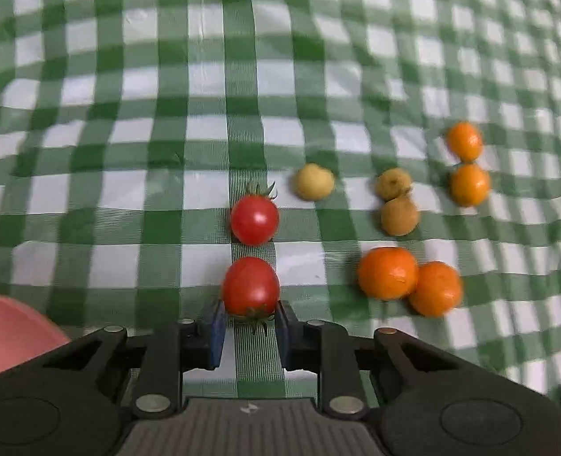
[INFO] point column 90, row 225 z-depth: 0.20 metres
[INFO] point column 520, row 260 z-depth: 0.26 metres
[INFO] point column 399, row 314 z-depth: 0.21 metres
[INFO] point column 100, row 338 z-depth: 0.08 metres
